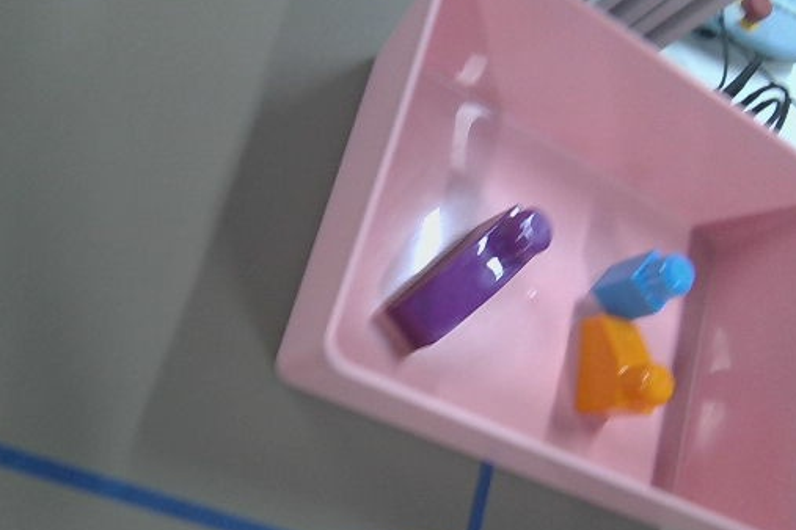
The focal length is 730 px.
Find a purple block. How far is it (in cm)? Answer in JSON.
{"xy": [467, 275], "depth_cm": 42.2}
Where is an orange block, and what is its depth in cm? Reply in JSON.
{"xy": [619, 380], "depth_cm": 46.4}
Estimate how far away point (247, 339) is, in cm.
41.5
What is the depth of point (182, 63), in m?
0.43
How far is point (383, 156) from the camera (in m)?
0.35
